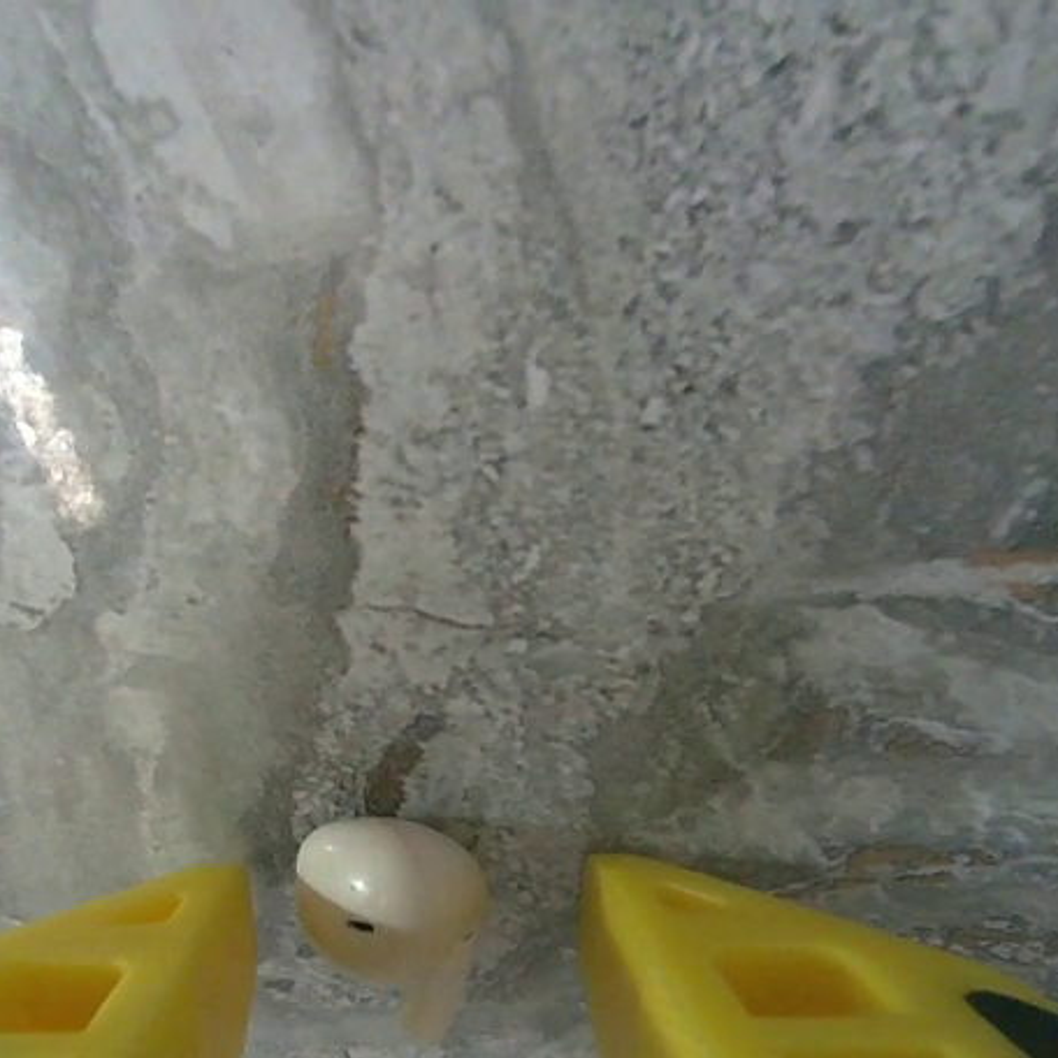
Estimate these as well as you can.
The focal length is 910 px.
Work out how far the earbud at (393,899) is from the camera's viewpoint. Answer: approx. 84 millimetres
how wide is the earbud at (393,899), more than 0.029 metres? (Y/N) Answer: N
